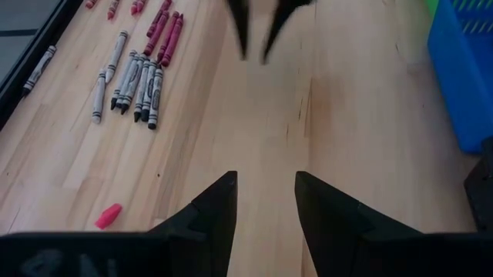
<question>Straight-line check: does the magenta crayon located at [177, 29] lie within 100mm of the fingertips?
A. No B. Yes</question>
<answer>A</answer>
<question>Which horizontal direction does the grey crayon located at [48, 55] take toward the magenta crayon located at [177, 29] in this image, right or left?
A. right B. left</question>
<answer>A</answer>
